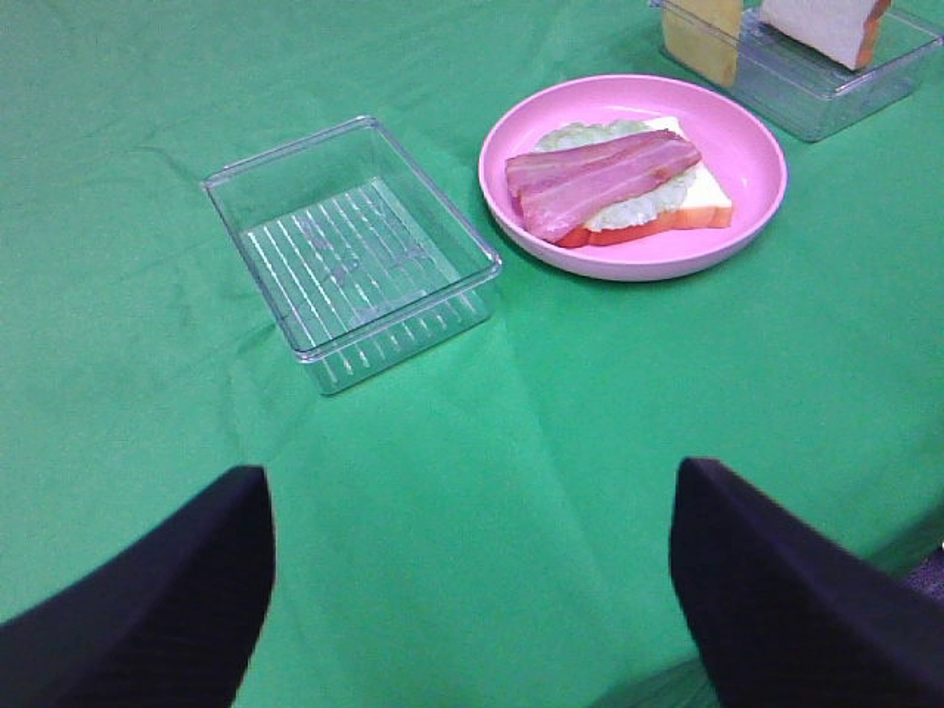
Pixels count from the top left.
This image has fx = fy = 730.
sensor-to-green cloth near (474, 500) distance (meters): 0.39
